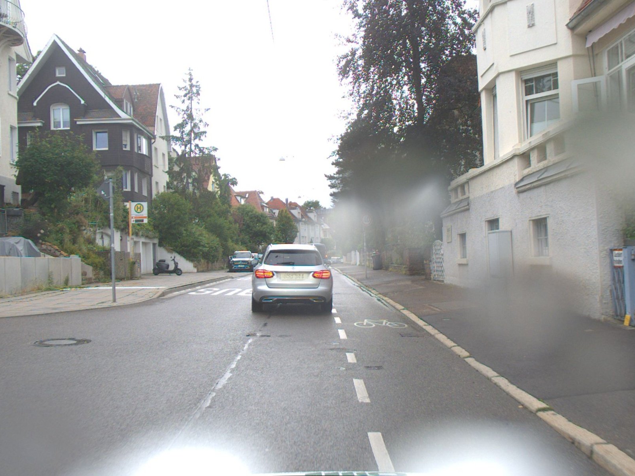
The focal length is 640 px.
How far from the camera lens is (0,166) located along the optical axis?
28744 millimetres

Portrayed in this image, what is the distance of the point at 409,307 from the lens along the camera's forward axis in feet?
47.1

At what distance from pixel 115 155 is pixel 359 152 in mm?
30808

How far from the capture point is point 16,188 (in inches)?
1180

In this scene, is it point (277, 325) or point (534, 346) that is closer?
point (534, 346)

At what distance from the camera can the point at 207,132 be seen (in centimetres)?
5877

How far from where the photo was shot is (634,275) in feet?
29.4

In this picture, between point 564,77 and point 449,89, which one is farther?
point 449,89

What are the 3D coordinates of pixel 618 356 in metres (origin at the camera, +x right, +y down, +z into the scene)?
(3.40, 1.27, 7.23)

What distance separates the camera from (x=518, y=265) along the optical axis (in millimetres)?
13468

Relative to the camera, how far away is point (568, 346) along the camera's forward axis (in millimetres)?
7996

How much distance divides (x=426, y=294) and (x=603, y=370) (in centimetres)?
1023

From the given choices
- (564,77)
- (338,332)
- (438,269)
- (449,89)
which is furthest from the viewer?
(438,269)

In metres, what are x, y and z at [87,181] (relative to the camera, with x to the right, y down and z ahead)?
(-10.07, -2.34, 28.09)

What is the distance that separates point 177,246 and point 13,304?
33357 mm

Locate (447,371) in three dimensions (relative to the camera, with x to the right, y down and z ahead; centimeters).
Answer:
(152, 149, 748)

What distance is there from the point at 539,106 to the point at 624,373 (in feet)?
38.7

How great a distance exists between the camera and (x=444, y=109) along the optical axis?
2217 centimetres

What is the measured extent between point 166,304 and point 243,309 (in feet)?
9.07

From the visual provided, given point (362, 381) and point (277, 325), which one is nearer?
point (362, 381)

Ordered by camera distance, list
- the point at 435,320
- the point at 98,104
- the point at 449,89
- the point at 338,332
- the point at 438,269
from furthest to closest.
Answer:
the point at 98,104, the point at 438,269, the point at 449,89, the point at 435,320, the point at 338,332

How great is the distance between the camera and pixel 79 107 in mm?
49993

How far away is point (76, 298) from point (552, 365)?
13.5 meters
